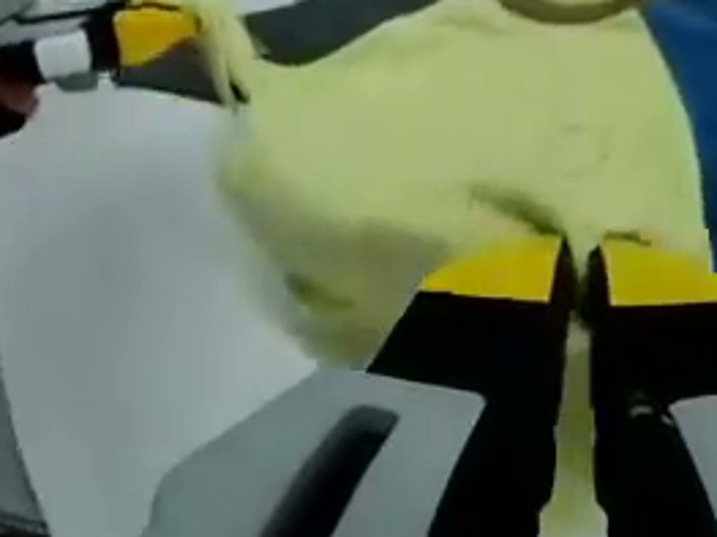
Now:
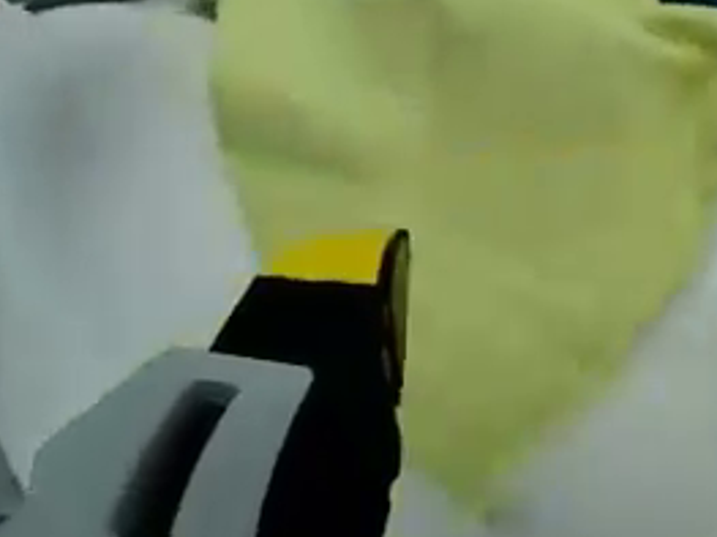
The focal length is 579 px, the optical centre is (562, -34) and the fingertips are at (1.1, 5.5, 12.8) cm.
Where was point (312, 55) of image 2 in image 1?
[384, 215]
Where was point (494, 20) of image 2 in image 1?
[558, 209]
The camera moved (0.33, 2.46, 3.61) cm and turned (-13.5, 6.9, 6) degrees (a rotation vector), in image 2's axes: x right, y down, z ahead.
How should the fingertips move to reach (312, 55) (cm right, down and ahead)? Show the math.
In image 1: (384, 215)
Lens distortion: too large to triangulate
Estimated depth ≈ 18.5 cm
Right of the camera ≈ -8.7 cm
Down from the camera ≈ 3.1 cm
From the fingertips = (right, down, depth) - fingertips = (-8.7, 3.1, 18.5) - (1.1, 5.5, 12.8) = (-9.8, -2.4, 5.7) cm
Is that point where the fingertips would close? no
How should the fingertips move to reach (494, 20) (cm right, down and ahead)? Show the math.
In image 1: (558, 209)
Lens distortion: too large to triangulate
Estimated depth ≈ 18.1 cm
Right of the camera = (x - centre x) * depth / focal length = (494 - 562) * 18.1 / 579 = -2.1 cm
Down from the camera = (y - centre y) * depth / focal length = (20 - (-34)) * 18.1 / 579 = 1.7 cm
From the fingertips = (right, down, depth) - fingertips = (-2.1, 1.7, 18.1) - (1.1, 5.5, 12.8) = (-3.2, -3.8, 5.3) cm
Is that point where the fingertips would close? no
